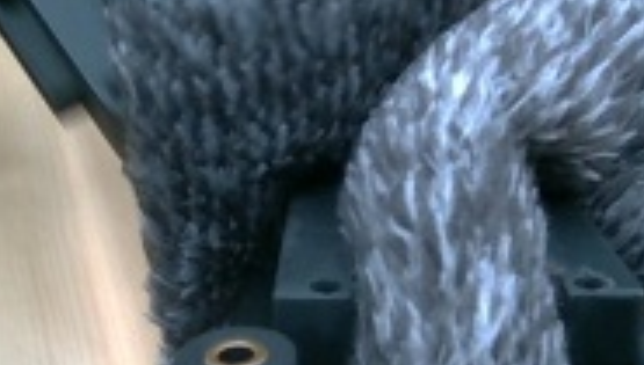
How far from the surface at (603, 85) is the surface at (530, 85)? -> It's about 0.3 inches.
For this image, determine the depth of the surface at (603, 85). -> Its depth is about 3.1 inches.
what depth is the surface at (203, 238) at -> That's 3.7 inches.
If you stretched a string from the surface at (485, 231) straight to the surface at (294, 151), how long would it be? -> Straight line: 1.1 inches.
The surface at (485, 231) is how far from the camera? -> Around 2.8 inches.
